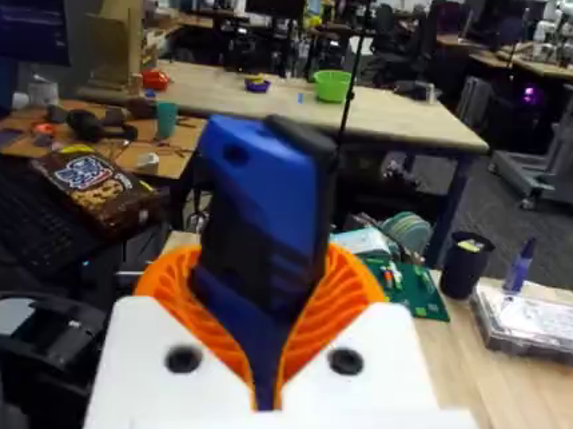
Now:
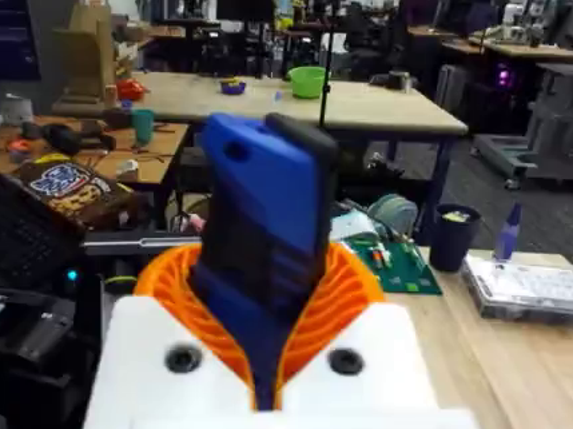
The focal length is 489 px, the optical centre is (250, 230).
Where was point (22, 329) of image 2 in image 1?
[49, 335]
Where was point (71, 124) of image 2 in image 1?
[95, 111]
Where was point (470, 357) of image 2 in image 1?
[472, 388]
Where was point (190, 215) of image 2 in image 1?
[205, 215]
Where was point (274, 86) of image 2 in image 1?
[298, 87]
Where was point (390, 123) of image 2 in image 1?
[410, 135]
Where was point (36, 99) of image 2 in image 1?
[62, 81]
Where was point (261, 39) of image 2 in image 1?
[288, 35]
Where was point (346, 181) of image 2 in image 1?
[360, 190]
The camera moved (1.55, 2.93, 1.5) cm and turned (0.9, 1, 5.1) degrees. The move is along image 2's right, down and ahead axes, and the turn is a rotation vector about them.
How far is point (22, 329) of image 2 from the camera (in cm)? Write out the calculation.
Match in image 1: (49, 335)
Lens distortion: small
Without the rotation = (49, 335) rotated by (-0.9, -1, -5.1) degrees = (49, 362)
Shift in y = 362 − 329 = 33 px
Pixels from centre = 362 − 230 = 132 px
Depth = (focal length × move down − pixels from centre × move ahead) ÷ shift = (489 × 2.93 − 132 × 1.5) ÷ 33 = (1432.77 − 198) ÷ 33 = 1234.77 ÷ 33 = 37.4 cm
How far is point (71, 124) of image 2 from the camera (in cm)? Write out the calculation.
Match in image 1: (95, 111)
Lens distortion: small
Without the rotation = (95, 111) rotated by (-0.9, -1, -5.1) degrees = (76, 133)
Shift in y = 133 − 124 = 9 px, too small to triangulate
Estimated depth ≈ 186.9 cm
